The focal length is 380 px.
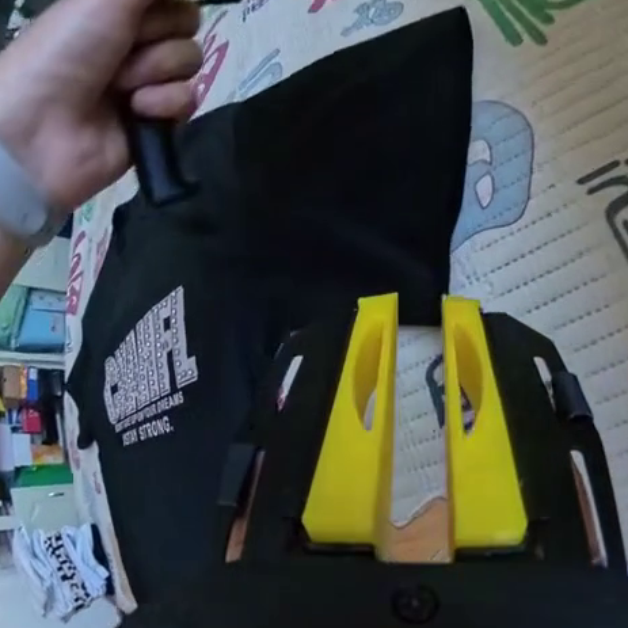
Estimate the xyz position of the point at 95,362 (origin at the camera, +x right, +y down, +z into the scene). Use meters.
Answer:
(-0.419, 0.089, 0.680)

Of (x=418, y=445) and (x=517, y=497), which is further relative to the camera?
(x=418, y=445)

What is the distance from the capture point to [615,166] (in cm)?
14.4

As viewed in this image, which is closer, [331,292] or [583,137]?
[583,137]

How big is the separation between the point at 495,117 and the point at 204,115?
0.375 meters

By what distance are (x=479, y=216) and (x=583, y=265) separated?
65 mm

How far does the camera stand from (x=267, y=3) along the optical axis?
0.421 m

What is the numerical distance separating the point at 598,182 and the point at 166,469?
1.654ft

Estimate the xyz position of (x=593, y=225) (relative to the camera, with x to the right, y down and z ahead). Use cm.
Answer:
(13.6, -4.5, 15.1)

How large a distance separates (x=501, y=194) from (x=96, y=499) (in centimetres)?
96.3

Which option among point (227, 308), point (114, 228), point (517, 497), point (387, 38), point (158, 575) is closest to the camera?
point (517, 497)

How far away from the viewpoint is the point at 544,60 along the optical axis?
17.3cm

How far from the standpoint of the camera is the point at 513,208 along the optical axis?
0.596 feet

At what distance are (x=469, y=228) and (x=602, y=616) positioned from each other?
0.644ft

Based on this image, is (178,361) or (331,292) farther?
(178,361)

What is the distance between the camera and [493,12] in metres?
0.200

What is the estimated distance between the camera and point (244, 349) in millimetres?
326

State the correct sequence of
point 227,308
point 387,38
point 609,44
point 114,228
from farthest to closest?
point 114,228
point 227,308
point 387,38
point 609,44

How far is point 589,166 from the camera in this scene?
154mm

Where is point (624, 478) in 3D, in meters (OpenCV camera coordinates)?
(0.140, 0.080, 0.128)

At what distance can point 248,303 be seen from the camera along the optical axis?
12.81 inches

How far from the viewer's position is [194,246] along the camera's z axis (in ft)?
1.337

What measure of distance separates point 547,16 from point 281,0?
360 mm
